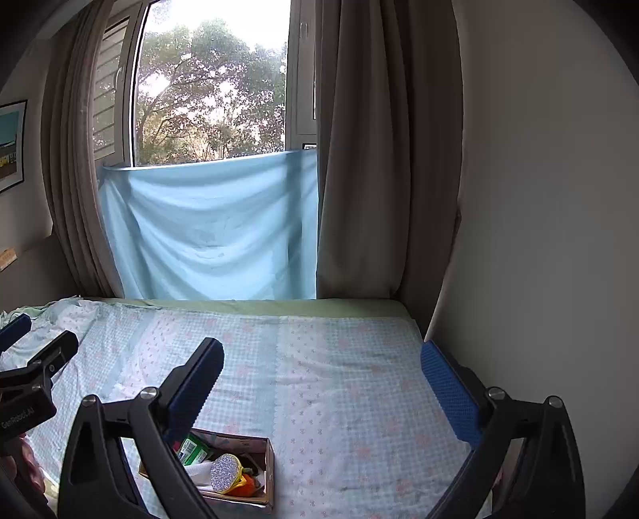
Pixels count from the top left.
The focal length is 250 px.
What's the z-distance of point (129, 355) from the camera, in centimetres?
~71.4 centimetres
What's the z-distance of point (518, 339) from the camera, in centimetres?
~53.2 centimetres
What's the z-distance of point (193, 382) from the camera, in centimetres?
~8.0 centimetres
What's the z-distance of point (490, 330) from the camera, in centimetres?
~67.6 centimetres
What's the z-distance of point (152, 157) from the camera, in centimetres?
~94.3 centimetres
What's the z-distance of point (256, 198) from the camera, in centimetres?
~107.1 centimetres
